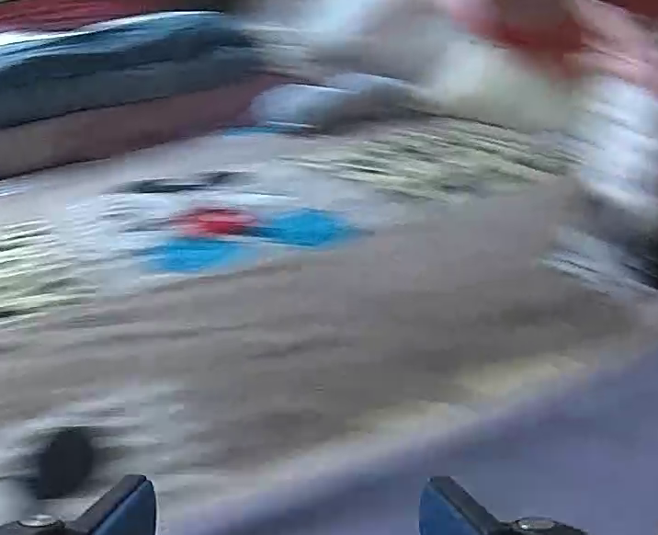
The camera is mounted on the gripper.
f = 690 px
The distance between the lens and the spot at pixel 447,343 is 41.1 centimeters.
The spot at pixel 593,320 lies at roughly 42.5 centimeters from the camera.
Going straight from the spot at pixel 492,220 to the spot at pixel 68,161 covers 68.8 centimeters.
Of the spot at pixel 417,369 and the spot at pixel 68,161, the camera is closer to the spot at pixel 417,369.
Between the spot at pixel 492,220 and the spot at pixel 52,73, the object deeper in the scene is the spot at pixel 52,73.
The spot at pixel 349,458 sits 31.5 centimeters from the camera.
